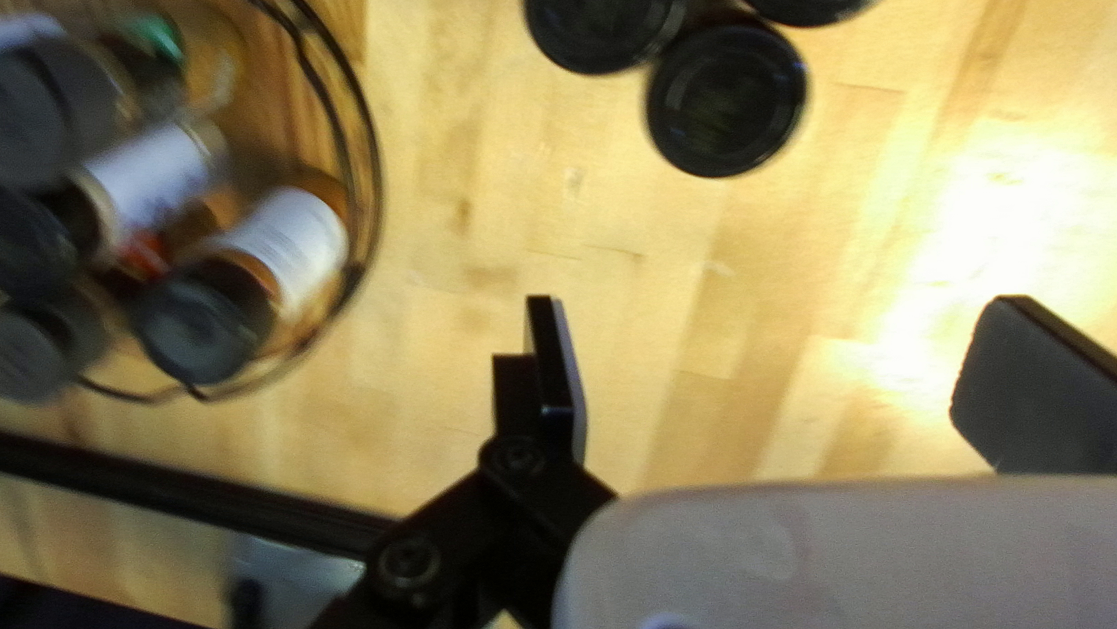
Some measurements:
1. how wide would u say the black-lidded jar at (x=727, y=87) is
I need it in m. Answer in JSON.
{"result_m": 0.042}
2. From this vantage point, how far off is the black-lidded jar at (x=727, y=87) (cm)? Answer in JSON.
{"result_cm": 19.9}
